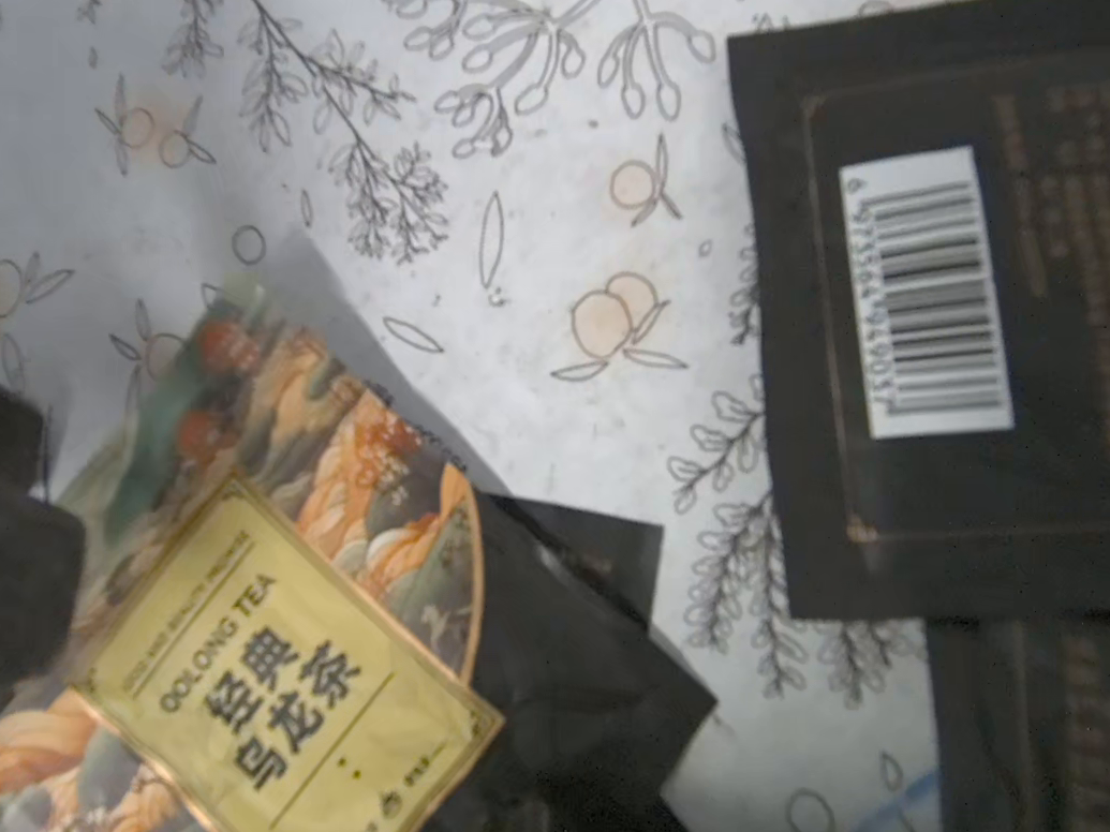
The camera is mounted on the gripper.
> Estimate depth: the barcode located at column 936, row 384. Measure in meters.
0.092 m
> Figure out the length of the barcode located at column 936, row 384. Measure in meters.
0.036 m
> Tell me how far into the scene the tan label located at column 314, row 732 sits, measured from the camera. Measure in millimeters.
97 mm
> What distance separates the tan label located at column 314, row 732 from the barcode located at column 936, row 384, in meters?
0.092 m
